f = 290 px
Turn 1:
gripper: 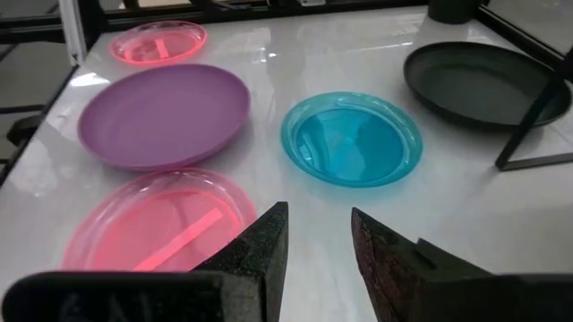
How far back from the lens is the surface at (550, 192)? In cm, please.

28.2 cm.

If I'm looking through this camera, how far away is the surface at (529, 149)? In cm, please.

32.0 cm.

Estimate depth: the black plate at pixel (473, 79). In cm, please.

40.6 cm.

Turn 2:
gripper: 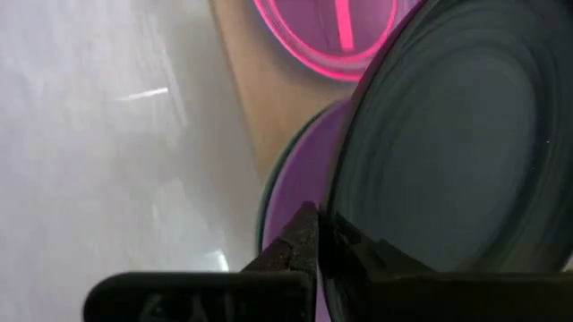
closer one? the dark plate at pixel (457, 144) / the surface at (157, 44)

The dark plate at pixel (457, 144).

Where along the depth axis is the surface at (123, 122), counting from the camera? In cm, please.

29.7 cm.

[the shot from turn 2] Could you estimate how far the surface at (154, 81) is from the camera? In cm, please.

30.6 cm.

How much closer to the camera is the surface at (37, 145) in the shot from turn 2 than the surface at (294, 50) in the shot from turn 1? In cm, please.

21.5 cm.

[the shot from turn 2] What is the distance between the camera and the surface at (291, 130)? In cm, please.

21.7 cm.

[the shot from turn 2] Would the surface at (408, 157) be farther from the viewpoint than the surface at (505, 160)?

No.

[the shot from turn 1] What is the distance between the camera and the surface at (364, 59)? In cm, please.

45.7 cm.

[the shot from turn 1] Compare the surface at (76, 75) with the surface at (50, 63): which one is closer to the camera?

The surface at (76, 75).

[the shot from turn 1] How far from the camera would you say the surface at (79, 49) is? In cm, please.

47.9 cm.

